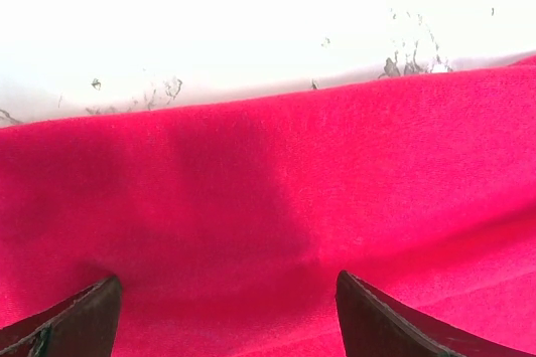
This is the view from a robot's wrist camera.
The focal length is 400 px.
Q1. Please find the distance between the red cloth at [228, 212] and the gripper's fingertips. Measure in inches.
A1. 1.1 inches.

